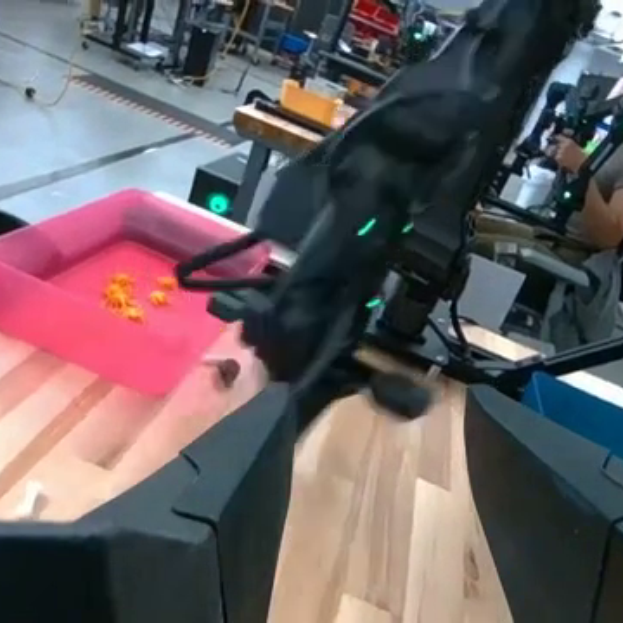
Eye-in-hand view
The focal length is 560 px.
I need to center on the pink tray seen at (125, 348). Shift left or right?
left

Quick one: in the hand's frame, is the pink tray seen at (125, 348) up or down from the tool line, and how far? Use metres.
0.122 down

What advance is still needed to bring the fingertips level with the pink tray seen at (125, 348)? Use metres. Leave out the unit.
0.315

